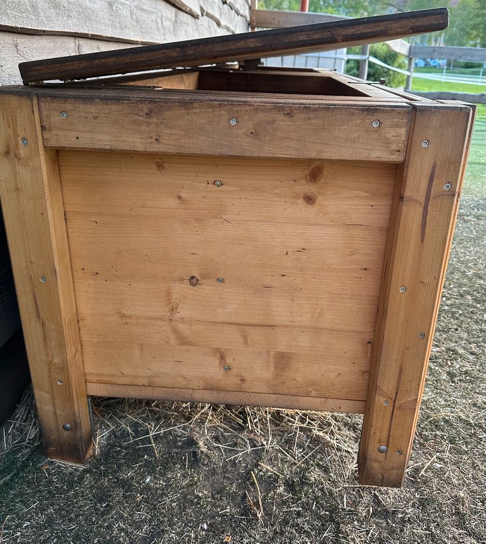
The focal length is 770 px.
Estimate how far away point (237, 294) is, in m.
1.455
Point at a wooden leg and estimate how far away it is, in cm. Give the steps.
Location: (412, 286)
Opposite edges: (378, 484), (443, 105)
Apparent size = √((443 - 378)² + (484 - 105)²) = 385 px
Actual size ≈ 69.3 cm
Depth = focal length · actual size / apparent size = 770 · 69.3 / 385 = 138.6 cm
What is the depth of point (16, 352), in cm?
166.9
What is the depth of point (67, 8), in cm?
164.2
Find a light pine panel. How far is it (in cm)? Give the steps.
Location: (237, 241)
Opposite edges: (72, 254), (378, 286)
Apparent size = √((378 - 72)² + (286 - 254)²) = 308 px
Actual size ≈ 57.4 cm
Depth = focal length · actual size / apparent size = 770 · 57.4 / 308 = 143.5 cm
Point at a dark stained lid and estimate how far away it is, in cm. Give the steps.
Location: (236, 48)
Opposite edges: (22, 75), (447, 21)
Apparent size = √((447 - 22)² + (75 - 21)²) = 428 px
Actual size ≈ 72.7 cm
Depth = focal length · actual size / apparent size = 770 · 72.7 / 428 = 130.8 cm
